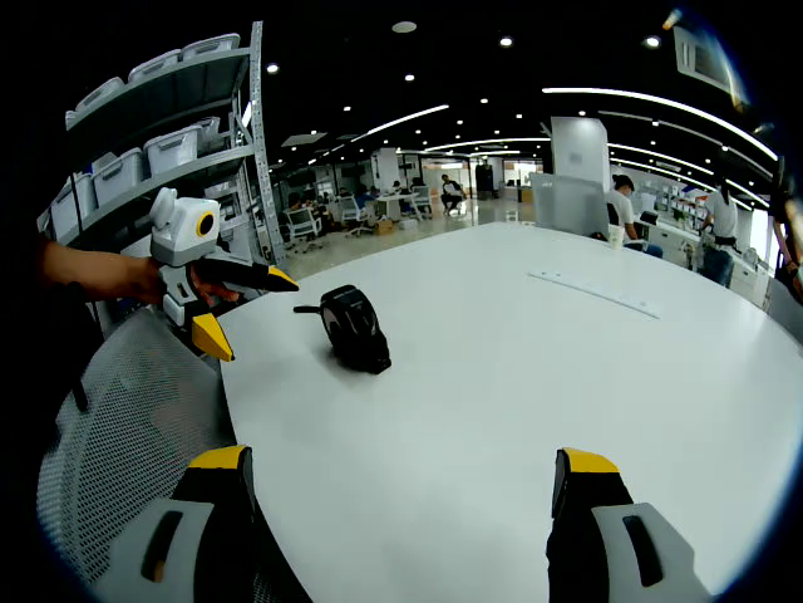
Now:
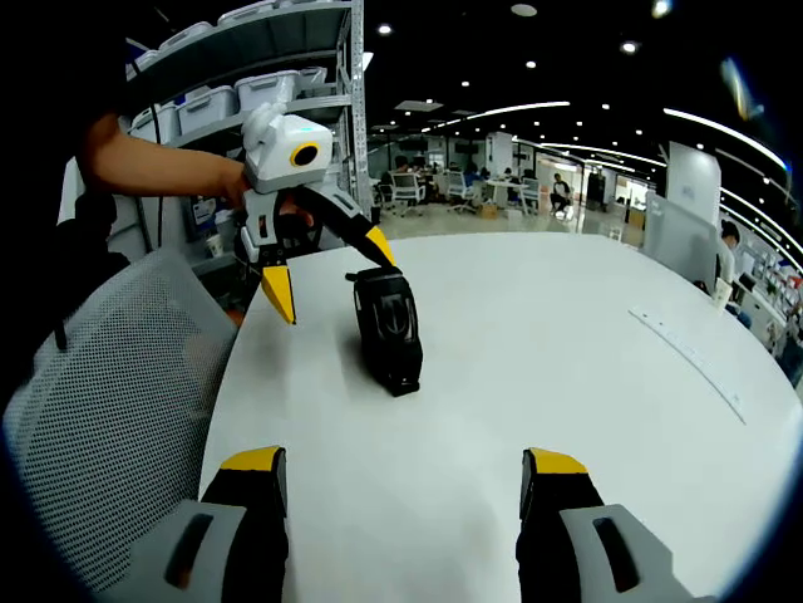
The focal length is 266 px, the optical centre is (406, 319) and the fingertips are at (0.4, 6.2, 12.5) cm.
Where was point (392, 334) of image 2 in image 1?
[365, 328]
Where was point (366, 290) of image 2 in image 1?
[336, 305]
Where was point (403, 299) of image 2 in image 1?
[364, 303]
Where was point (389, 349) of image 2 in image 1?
[364, 341]
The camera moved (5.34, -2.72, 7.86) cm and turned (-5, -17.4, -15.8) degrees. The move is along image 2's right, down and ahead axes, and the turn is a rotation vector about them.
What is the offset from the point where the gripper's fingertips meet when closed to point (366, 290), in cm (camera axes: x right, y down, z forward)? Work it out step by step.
In image 1: (336, 305)
Lens distortion: small
Without the rotation = (336, 305) rotated by (5, 17.4, 15.8) degrees = (427, 275)
Parallax in x = 427 - 366 = 61 px
Pixels from centre = 427 - 406 = 21 px
Depth = (focal length * move right - pixels from centre * move ahead) / parallax = (266 * 5.34 - 21 * 7.86) / 61 = (1420.44 - 165.06) / 61 = 1255.38 / 61 = 20.6 cm
Right of the camera = (x - centre x) * depth / focal length = (366 - 406) * 20.6 / 266 = -3.1 cm
Down from the camera = (y - centre y) * depth / focal length = (290 - 319) * 20.6 / 266 = -2.2 cm
From the fingertips = (right, down, depth) - fingertips = (-3.1, -2.2, 20.6) - (0.4, 6.2, 12.5) = (-3.5, -8.4, 8.1) cm
Would the fingertips close on that exact spot? no
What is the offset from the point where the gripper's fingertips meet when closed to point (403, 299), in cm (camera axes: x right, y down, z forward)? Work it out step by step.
In image 1: (364, 303)
Lens distortion: small
Without the rotation = (364, 303) rotated by (5, 17.4, 15.8) degrees = (454, 280)
Parallax in x = 454 - 403 = 51 px
Pixels from centre = 454 - 406 = 48 px
Depth = (focal length * move right - pixels from centre * move ahead) / parallax = (266 * 5.34 - 48 * 7.86) / 51 = (1420.44 - 377.28) / 51 = 1043.16 / 51 = 20.5 cm
Right of the camera = (x - centre x) * depth / focal length = (403 - 406) * 20.5 / 266 = -0.2 cm
Down from the camera = (y - centre y) * depth / focal length = (299 - 319) * 20.5 / 266 = -1.5 cm
From the fingertips = (right, down, depth) - fingertips = (-0.2, -1.5, 20.5) - (0.4, 6.2, 12.5) = (-0.6, -7.7, 8.0) cm
Would the fingertips close on that exact spot? no
